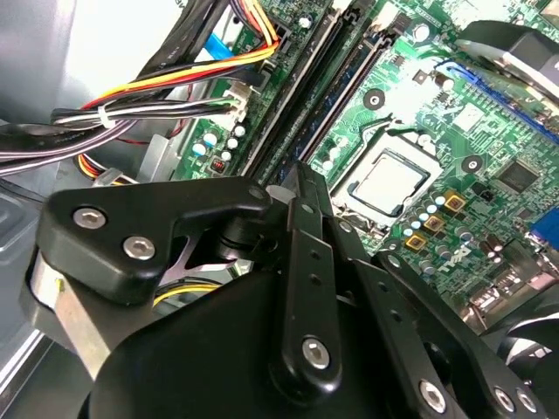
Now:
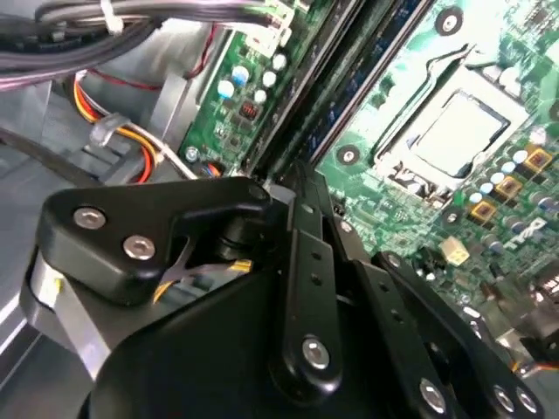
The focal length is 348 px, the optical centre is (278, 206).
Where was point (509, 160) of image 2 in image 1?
[432, 202]
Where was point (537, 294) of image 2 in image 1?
[469, 309]
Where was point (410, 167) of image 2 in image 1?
[352, 207]
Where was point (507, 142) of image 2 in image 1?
[430, 188]
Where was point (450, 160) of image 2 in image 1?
[384, 202]
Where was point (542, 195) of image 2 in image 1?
[464, 229]
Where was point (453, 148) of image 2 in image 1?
[386, 194]
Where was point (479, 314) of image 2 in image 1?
hidden
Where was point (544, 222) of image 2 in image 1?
[469, 250]
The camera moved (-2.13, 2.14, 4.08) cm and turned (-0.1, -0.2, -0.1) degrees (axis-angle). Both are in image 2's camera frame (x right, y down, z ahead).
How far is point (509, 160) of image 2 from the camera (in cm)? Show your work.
Match in image 1: (432, 202)
Lens distortion: small
Without the rotation = (432, 202) rotated by (0.1, 0.2, 0.1) degrees = (433, 202)
Parallax in x = 433 − 509 = -76 px
Pixels from centre = 433 − 278 = 155 px
Depth = (focal length × move right − pixels from centre × move ahead) ÷ parallax = (348 × (-2.13) − 155 × 4.08) ÷ (-76) = (-741.24 − 632.4) ÷ (-76) = -1373.64 ÷ (-76) = 18.1 cm
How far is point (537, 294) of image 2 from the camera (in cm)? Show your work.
Match in image 1: (469, 309)
Lens distortion: small
Without the rotation = (469, 309) rotated by (0.1, 0.2, 0.1) degrees = (470, 309)
Parallax in x = 470 − 537 = -67 px
Pixels from centre = 470 − 278 = 192 px
Depth = (focal length × move right − pixels from centre × move ahead) ÷ parallax = (348 × (-2.13) − 192 × 4.08) ÷ (-67) = (-741.24 − 783.36) ÷ (-67) = -1524.6 ÷ (-67) = 22.8 cm
